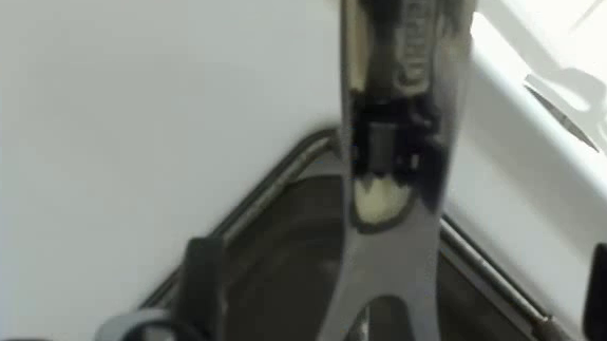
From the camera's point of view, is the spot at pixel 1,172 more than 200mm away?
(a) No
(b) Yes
b
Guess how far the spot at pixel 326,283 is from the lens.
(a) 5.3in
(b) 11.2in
b
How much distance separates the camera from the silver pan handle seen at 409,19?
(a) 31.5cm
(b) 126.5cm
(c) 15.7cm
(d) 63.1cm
c
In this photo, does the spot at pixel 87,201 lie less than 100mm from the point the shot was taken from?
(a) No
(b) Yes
a
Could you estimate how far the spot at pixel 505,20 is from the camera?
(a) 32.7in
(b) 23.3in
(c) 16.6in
c
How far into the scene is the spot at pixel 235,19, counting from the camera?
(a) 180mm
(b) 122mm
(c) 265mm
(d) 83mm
c
